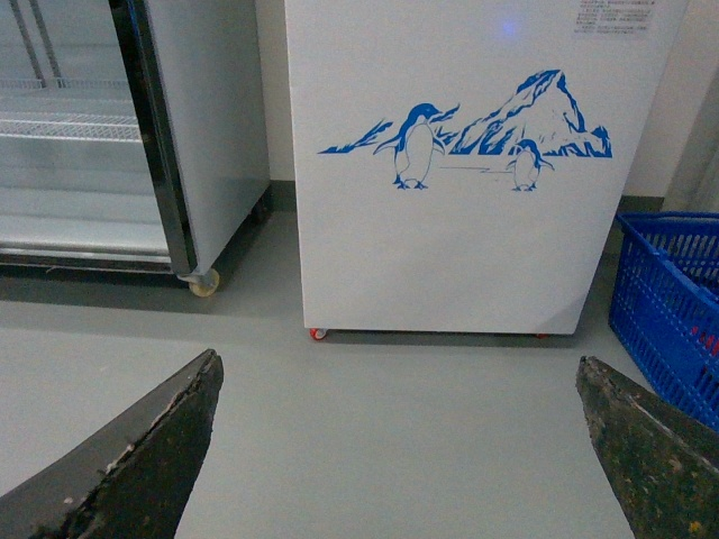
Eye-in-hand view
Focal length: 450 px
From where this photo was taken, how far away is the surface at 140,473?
7.0 centimetres
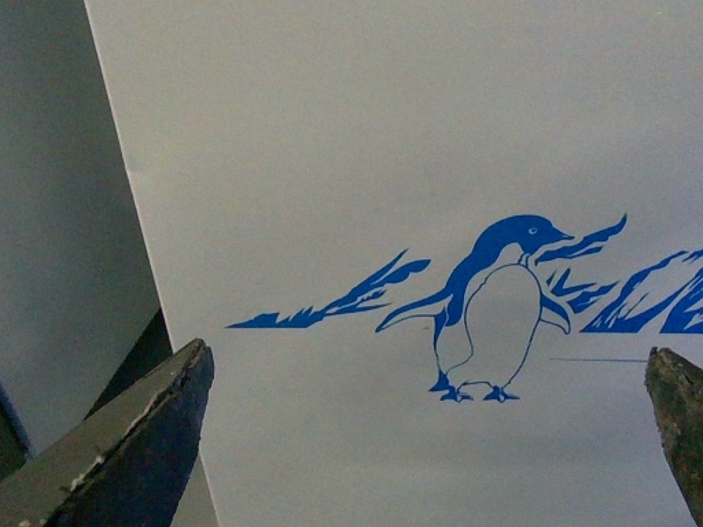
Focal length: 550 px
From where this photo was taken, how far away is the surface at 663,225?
25.6 centimetres
